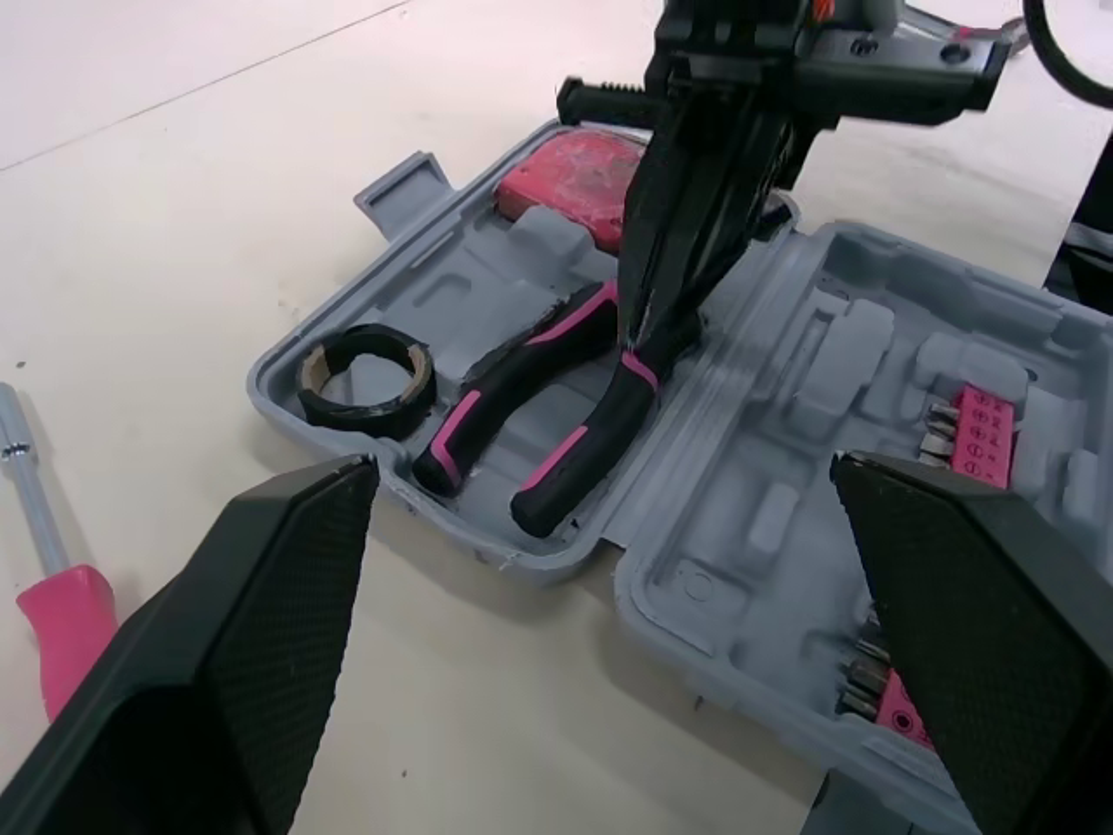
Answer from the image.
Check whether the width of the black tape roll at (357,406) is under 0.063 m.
yes

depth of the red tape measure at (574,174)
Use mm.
Approximately 287 mm.

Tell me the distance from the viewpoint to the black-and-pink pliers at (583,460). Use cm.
It's 18.7 cm away.

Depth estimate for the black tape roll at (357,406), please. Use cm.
Depth: 20.5 cm.

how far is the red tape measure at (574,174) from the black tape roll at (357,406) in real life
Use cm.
Roughly 14.7 cm.

